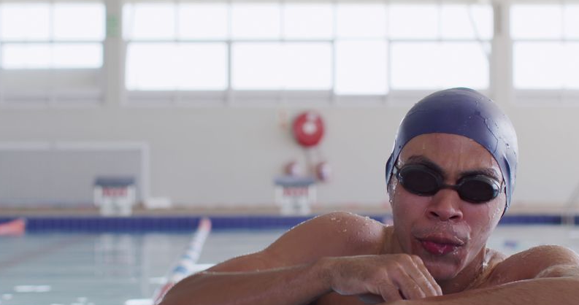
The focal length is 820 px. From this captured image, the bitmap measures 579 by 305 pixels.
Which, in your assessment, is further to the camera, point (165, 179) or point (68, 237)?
point (165, 179)

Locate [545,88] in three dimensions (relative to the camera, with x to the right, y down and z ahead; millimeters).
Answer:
(5184, -1291, 16774)

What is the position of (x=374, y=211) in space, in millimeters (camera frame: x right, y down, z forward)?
(1336, 929, 12923)

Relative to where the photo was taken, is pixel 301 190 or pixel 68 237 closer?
pixel 68 237

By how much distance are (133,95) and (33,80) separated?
6.48 feet

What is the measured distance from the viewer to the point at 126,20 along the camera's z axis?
16038 mm

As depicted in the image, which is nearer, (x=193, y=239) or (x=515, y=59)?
(x=193, y=239)

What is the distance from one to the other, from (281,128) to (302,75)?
1.19 metres

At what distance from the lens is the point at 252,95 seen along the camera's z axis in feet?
53.4

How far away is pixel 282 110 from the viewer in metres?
16.1

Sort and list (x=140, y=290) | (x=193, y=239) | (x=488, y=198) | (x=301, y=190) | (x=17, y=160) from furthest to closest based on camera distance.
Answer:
(x=17, y=160)
(x=301, y=190)
(x=193, y=239)
(x=140, y=290)
(x=488, y=198)

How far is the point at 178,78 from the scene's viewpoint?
16210 millimetres

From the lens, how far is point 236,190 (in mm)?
16005

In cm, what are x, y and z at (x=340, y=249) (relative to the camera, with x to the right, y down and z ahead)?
(12, 24, 199)

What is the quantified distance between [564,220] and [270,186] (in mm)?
5723

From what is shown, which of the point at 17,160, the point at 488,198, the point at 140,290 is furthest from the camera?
the point at 17,160

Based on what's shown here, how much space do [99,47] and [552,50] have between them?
29.7 feet

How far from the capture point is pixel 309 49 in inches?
641

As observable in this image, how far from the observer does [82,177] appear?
15.7 metres

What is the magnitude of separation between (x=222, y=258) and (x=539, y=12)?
452 inches

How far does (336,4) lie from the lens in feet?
53.7

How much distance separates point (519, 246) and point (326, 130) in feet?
25.8

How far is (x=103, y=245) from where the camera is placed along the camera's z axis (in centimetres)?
927
